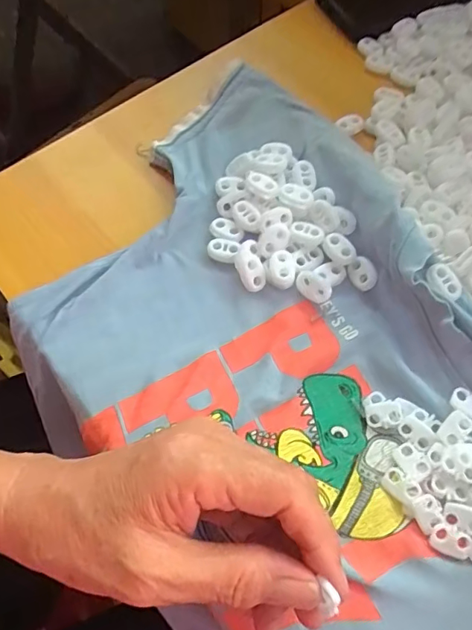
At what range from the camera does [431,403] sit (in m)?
0.256

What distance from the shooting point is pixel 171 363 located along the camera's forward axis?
277 mm

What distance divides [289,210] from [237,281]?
0.180 ft

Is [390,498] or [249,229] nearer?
[390,498]

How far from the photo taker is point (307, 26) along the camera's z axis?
40.7cm

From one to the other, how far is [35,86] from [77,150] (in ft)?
2.799

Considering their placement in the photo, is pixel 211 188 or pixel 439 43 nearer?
pixel 211 188

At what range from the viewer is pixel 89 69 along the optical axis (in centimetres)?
104.4

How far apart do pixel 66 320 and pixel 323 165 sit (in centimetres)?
18.9

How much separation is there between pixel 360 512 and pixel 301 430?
0.049m

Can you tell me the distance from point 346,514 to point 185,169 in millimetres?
232

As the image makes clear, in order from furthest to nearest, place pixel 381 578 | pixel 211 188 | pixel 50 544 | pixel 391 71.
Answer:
pixel 391 71
pixel 211 188
pixel 381 578
pixel 50 544

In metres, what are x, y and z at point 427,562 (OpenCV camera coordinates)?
(0.091, 0.117, 0.231)

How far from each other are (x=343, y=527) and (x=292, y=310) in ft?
0.395

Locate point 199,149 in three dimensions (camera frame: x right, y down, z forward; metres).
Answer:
(-0.025, -0.116, 0.341)

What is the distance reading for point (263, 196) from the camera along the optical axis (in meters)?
0.310

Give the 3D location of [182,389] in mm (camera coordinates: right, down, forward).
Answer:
(-30, 41, 269)

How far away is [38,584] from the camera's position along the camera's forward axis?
0.343m

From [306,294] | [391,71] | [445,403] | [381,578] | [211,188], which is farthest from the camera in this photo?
[391,71]

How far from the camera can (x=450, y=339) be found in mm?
257

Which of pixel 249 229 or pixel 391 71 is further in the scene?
pixel 391 71

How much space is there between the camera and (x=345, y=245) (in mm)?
293

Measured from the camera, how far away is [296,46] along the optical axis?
406 millimetres
